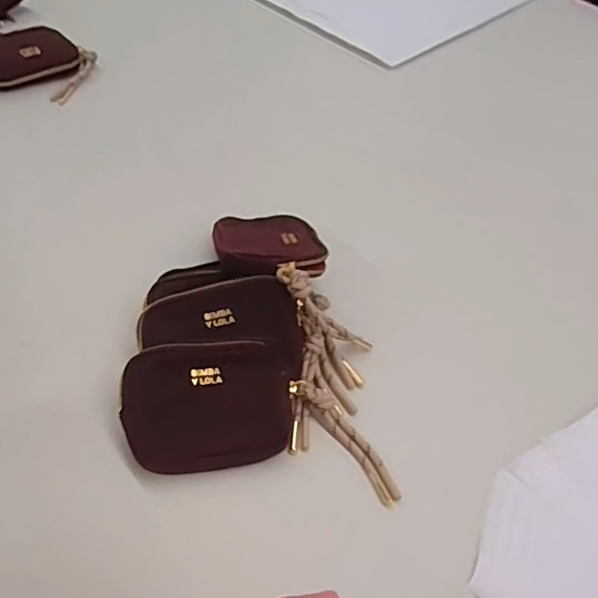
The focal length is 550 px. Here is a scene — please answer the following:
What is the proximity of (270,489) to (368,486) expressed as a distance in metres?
0.068

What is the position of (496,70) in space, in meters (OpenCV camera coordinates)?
(0.253, -0.290, 0.877)

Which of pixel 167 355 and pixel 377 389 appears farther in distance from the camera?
pixel 377 389

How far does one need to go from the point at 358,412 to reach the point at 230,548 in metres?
0.143

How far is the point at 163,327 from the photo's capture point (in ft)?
1.294

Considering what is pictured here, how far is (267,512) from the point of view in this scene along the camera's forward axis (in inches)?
13.86

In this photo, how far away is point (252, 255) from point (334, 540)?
0.705ft

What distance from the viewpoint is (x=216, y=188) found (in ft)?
2.579

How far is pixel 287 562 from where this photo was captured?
33.5cm

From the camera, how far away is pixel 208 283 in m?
0.419

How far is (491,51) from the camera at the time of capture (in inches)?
34.94

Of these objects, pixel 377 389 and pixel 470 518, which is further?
pixel 377 389

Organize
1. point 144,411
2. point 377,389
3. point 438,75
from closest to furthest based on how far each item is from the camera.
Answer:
point 144,411
point 377,389
point 438,75

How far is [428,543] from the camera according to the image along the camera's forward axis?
13.89 inches

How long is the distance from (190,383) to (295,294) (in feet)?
0.332

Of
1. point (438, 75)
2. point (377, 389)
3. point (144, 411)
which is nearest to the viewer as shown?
point (144, 411)

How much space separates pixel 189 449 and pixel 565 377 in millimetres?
312

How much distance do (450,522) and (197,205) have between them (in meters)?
0.534

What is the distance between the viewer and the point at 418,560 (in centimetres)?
34.4

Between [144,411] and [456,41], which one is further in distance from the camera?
[456,41]

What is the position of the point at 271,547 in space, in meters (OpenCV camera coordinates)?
(-0.017, 0.164, 0.339)

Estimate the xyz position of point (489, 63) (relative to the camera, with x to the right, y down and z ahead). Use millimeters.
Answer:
(242, -299, 877)

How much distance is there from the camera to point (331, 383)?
1.406ft
